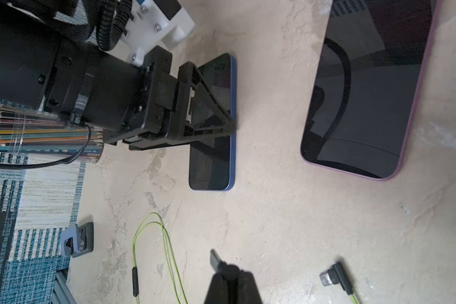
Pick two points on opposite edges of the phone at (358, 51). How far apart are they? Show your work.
Actual size ≈ 7.6 cm
Edges: (323, 43), (423, 66)
Apparent size = √((423 - 323)² + (66 - 43)²) = 103 px
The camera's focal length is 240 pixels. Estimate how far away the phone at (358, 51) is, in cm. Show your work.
Distance from the camera = focal length × actual size / apparent size = 240 × 7.6 / 103 = 17.7 cm
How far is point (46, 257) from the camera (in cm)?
61.6
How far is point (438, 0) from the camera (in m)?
0.159
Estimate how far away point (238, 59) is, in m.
0.279
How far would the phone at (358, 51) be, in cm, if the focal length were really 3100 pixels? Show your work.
Distance from the camera = focal length × actual size / apparent size = 3100 × 7.6 / 103 = 228.7 cm
